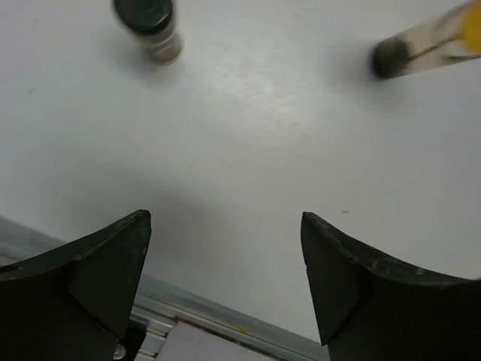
What forward distance along the approach axis separates the fingertips from the black cap @ 146,16?
=> Something like 0.124 m.
lateral delta fingertips to the black cap @ 146,16
=> Something like 0.054 m left.
